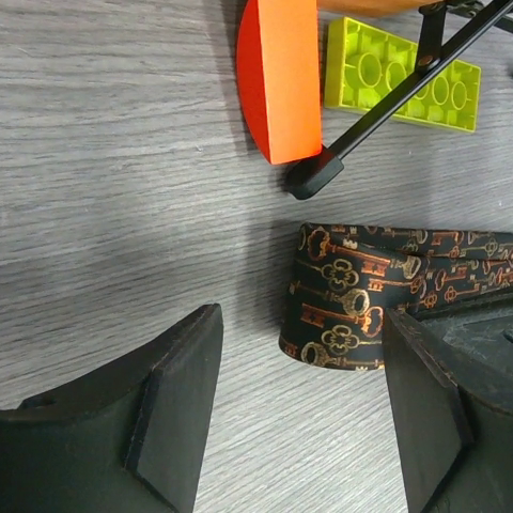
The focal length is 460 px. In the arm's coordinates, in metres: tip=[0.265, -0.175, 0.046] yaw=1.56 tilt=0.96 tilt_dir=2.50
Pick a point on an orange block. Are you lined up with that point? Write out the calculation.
Orange block: at (282, 75)
Spot straight below the gripper: (241, 295)
Gap right in the picture ~ 0.004 m
Gap up in the picture ~ 0.077 m
Picture right, in the arm's axes = (cos(yaw), sin(yaw)) = (cos(1.56), sin(1.56)) = (0.011, 1.000)
Picture up, in the arm's axes = (-sin(yaw), cos(yaw)) = (-1.000, 0.011)
Move = gap right * picture right + gap up * picture up = 0.004 * (0.011, 1.000) + 0.077 * (-1.000, 0.011) = (-0.077, 0.005) m
Target = tip + move = (0.265, -0.175) + (-0.077, 0.005) = (0.188, -0.170) m
Distance to move = sqrt((-0.077)**2 + 0.005**2) = 0.077 m
Lined up (within 0.02 m)? 0.077 >= 0.02, so no
